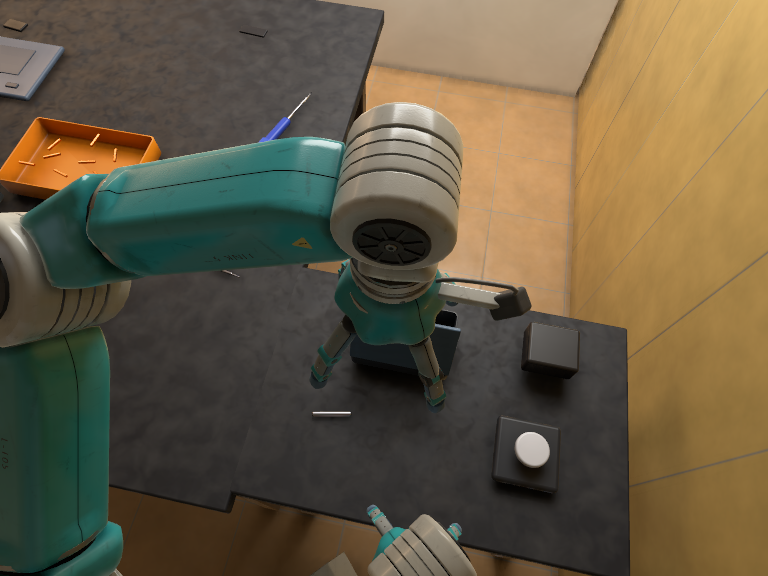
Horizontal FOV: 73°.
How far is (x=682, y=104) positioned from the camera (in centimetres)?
123.7

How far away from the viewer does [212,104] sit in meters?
1.254

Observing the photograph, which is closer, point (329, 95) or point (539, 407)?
point (539, 407)

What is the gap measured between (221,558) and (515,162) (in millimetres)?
1764

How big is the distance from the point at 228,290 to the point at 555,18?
1751mm

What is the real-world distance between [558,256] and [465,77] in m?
0.970

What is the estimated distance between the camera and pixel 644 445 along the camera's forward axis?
110.4 centimetres

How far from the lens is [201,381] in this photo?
94.1 cm

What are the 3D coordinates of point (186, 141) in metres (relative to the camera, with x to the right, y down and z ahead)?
(-0.456, -0.338, 1.199)

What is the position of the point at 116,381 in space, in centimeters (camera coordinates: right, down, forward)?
(-48.3, 16.9, 93.8)

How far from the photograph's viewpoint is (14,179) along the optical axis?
3.696ft

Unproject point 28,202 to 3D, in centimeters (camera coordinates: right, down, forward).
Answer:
(-76.2, -18.3, 111.2)

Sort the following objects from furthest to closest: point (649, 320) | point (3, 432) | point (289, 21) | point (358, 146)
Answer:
point (289, 21), point (649, 320), point (3, 432), point (358, 146)

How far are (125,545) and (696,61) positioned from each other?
194.6cm

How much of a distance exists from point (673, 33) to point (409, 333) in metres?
1.439

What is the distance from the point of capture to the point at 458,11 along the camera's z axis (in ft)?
6.824

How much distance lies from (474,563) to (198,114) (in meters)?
1.404

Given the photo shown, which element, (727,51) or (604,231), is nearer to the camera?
(727,51)

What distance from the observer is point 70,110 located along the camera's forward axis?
4.054 ft

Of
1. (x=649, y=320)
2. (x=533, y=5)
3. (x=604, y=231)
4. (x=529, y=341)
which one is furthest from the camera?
(x=533, y=5)

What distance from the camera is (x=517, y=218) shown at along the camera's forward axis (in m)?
2.018

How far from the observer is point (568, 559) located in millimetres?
822

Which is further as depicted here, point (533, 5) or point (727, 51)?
point (533, 5)
